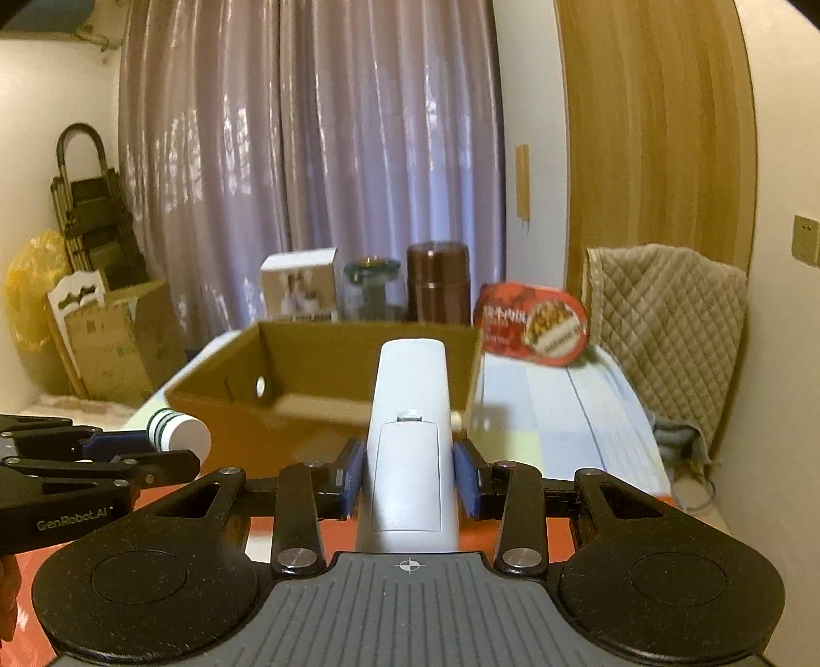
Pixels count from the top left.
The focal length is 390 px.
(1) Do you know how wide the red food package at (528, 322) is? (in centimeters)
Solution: 12.8 cm.
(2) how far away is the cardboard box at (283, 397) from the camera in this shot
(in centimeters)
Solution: 58.8 cm.
